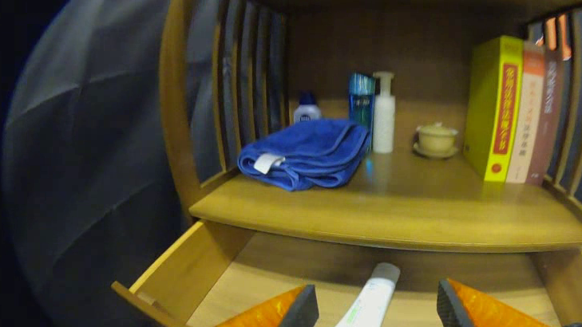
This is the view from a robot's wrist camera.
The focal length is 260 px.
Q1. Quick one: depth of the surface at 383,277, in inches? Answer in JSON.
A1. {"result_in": 12.0}

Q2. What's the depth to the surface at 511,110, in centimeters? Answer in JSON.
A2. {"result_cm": 29.1}

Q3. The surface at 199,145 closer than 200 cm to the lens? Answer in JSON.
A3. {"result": true}

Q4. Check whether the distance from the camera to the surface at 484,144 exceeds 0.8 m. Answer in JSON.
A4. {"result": false}

